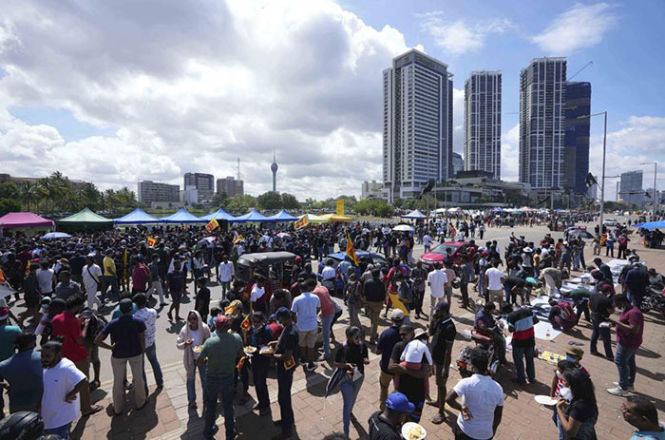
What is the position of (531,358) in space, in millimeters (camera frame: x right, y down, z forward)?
(3656, 2548, 5480)

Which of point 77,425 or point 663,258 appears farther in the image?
point 663,258

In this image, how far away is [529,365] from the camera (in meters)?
5.53

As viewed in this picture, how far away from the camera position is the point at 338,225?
30453mm

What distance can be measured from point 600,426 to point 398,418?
4.25 meters

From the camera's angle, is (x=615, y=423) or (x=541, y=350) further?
(x=541, y=350)

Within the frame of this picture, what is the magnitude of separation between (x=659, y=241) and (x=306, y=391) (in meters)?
32.7

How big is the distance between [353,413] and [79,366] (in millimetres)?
4360

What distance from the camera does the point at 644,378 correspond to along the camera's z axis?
584 cm

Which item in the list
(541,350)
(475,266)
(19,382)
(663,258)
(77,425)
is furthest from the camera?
(663,258)

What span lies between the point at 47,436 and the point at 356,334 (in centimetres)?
301

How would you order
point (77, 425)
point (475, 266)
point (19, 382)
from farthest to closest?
1. point (475, 266)
2. point (77, 425)
3. point (19, 382)

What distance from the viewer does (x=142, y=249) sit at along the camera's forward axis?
11.7m

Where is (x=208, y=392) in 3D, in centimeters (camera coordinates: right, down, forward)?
(-163, 226, 392)

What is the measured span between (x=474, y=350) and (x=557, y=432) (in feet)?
8.61

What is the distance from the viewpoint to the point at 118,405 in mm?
4574

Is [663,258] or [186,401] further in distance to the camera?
[663,258]

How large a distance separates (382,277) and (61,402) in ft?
25.9

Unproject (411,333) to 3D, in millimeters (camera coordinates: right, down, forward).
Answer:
(1055, 1504, 3969)

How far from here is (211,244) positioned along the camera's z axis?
15625 mm

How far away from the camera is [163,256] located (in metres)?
11.0

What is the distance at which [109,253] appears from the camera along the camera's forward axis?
11266 mm

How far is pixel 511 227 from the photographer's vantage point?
41.9 m
